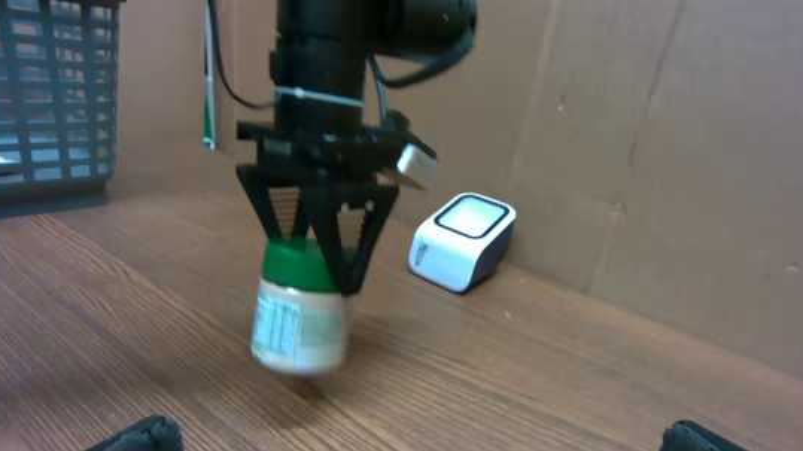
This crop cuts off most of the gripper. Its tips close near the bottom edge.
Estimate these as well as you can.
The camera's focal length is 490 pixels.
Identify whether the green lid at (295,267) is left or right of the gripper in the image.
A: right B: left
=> B: left
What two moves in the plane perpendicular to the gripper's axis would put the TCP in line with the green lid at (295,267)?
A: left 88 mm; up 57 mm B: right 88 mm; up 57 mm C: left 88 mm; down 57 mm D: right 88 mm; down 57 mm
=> C: left 88 mm; down 57 mm
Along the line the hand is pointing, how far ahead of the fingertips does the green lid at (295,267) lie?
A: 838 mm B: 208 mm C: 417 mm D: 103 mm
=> B: 208 mm
